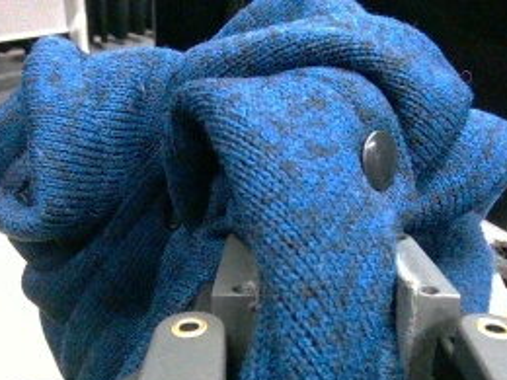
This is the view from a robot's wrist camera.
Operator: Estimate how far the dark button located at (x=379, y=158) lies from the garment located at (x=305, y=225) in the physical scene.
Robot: 2 centimeters
